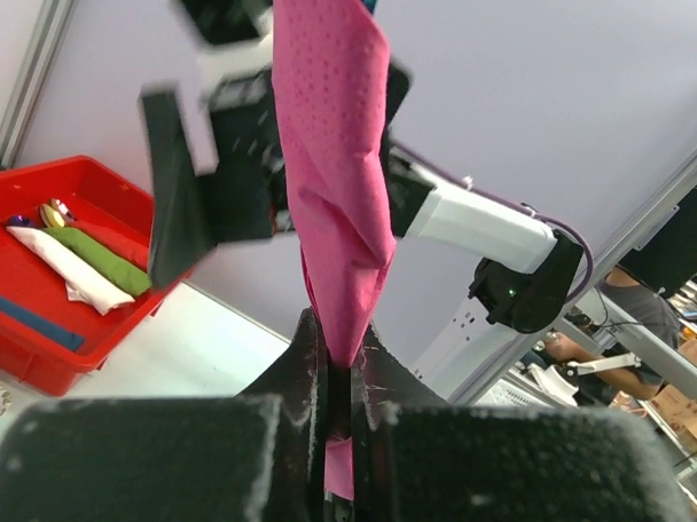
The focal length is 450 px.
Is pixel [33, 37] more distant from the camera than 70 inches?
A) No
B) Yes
A
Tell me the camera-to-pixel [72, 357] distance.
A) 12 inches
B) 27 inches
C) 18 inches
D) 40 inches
C
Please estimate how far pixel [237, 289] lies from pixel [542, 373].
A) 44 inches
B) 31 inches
A
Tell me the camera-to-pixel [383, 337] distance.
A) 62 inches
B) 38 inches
B
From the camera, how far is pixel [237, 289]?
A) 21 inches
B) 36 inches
B
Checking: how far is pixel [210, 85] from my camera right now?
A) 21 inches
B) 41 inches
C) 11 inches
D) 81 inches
C
